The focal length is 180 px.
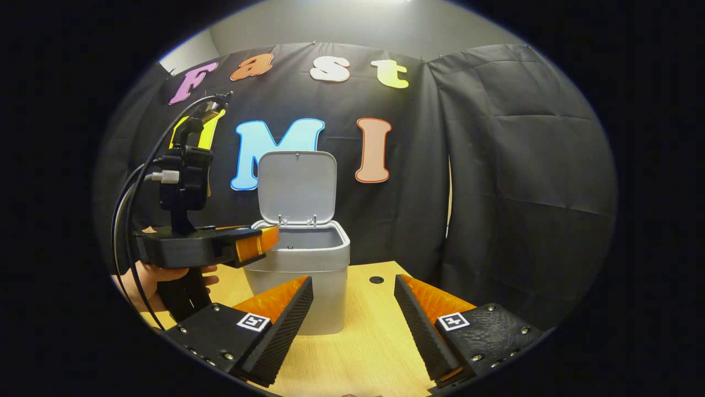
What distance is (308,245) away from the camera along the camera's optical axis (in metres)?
0.445

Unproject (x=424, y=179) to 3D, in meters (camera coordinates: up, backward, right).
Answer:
(0.127, -0.732, 0.316)

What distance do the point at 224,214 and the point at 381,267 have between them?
0.682m

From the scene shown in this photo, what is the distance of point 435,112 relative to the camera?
0.671 m

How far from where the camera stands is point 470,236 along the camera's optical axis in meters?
0.593

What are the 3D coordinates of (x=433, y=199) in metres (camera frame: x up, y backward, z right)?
(0.023, -0.728, 0.355)

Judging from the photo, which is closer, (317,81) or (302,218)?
(302,218)

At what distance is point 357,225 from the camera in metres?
0.728

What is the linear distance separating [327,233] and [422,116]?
729 millimetres

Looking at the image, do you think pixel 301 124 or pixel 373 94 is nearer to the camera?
pixel 301 124

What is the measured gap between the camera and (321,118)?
0.583 m

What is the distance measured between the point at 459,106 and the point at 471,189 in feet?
1.458

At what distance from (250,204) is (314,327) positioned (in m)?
0.507

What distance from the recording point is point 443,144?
678mm

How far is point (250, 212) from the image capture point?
22.19 inches

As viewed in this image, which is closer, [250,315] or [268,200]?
[250,315]

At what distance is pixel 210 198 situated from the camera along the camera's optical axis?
19.91 inches
